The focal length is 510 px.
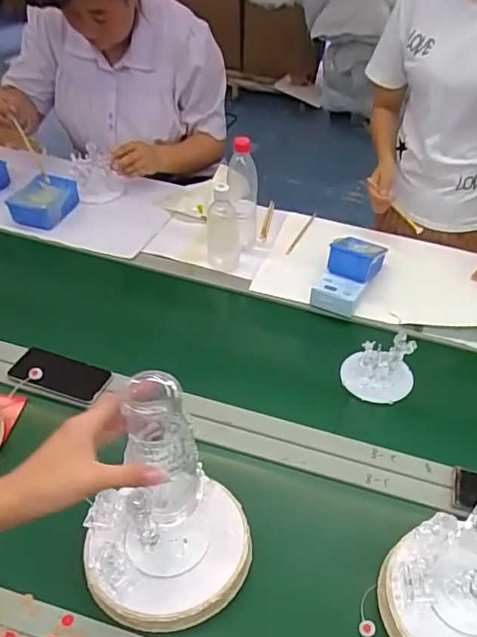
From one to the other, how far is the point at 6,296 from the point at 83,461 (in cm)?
84.3

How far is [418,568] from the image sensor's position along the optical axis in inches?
21.55

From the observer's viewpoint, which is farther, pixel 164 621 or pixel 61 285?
pixel 61 285

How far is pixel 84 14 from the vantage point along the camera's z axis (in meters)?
1.27

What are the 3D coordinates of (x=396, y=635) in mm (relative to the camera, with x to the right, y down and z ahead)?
(192, 386, 547)

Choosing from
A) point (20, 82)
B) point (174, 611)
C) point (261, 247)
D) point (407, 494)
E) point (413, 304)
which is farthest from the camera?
point (20, 82)

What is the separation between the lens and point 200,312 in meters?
1.09

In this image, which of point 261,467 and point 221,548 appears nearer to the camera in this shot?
point 221,548

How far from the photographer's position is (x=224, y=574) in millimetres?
597

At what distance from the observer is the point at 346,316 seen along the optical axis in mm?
1036

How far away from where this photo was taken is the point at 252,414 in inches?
33.05

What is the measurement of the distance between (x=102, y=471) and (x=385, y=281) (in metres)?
0.88

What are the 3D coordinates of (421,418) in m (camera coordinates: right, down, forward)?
(0.330, 0.181, 0.876)

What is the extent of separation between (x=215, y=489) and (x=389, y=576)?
264 mm

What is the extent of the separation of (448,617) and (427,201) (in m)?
0.91

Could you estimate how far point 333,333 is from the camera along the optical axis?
1.02 m

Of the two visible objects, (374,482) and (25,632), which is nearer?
(25,632)

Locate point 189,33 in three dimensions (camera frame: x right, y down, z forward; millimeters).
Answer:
(-100, -641, 1378)

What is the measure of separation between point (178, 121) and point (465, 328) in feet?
3.02

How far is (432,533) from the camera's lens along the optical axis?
0.59 meters

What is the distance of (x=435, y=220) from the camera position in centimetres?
120.1

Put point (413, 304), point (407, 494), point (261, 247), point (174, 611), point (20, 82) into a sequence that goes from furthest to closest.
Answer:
point (20, 82) → point (261, 247) → point (413, 304) → point (407, 494) → point (174, 611)

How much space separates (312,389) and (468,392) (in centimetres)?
30.7
